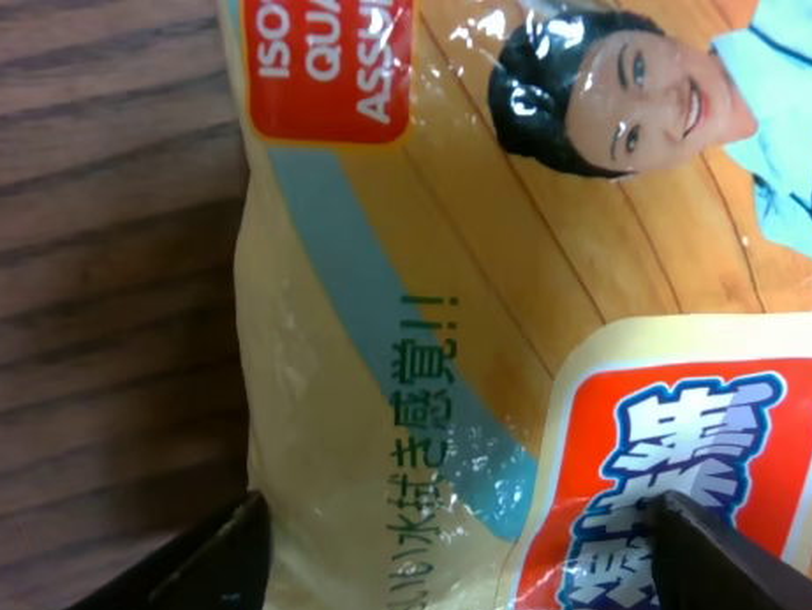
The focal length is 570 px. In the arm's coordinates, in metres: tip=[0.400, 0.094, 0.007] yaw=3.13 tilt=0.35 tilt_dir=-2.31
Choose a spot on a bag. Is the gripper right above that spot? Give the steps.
Bag: pixel (580, 319)
Spot straight below the gripper: (458, 525)
Gap right in the image ≈ 0.013 m
Gap up in the image ≈ 0.037 m
Image right, in the arm's axes = (cos(yaw), sin(yaw)) = (cos(3.13), sin(3.13)) = (-1.000, 0.012)
Image up, in the arm's axes = (-sin(yaw), cos(yaw)) = (-0.012, -1.000)
Move = gap right × image right + gap up × image up = 0.013 × (-1.000, 0.012) + 0.037 × (-0.012, -1.000) = (-0.013, -0.037) m
New position = tip + move = (0.400, 0.094) + (-0.013, -0.037) = (0.387, 0.057) m
Length of the move = √((-0.013)² + (-0.037)²) = 0.039 m
Lined up (within 0.02 m)? 0.039 ≥ 0.02, so no
